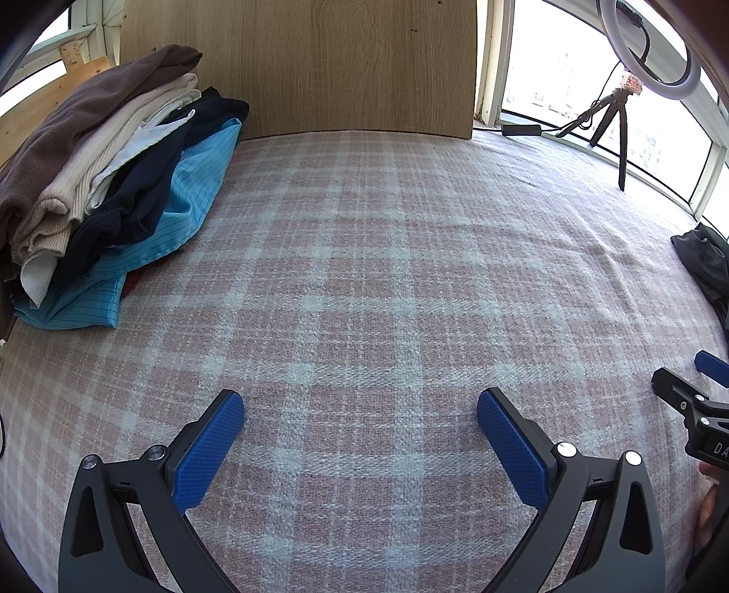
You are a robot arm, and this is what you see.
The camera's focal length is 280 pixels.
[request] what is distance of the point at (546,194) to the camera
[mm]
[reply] The camera is 227 mm from the point at (546,194).
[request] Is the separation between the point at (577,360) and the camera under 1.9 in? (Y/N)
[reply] N
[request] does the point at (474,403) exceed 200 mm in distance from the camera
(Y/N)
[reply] N
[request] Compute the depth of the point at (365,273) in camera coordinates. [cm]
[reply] Somewhere near 15.6 cm.
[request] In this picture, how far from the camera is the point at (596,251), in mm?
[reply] It's 174 mm away.
